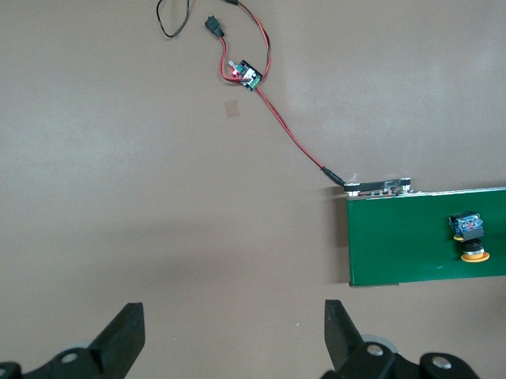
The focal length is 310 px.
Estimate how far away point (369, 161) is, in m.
0.568
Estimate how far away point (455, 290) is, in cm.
58.5
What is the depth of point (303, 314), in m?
0.602
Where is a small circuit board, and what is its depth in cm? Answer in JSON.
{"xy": [243, 71], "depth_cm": 55.3}
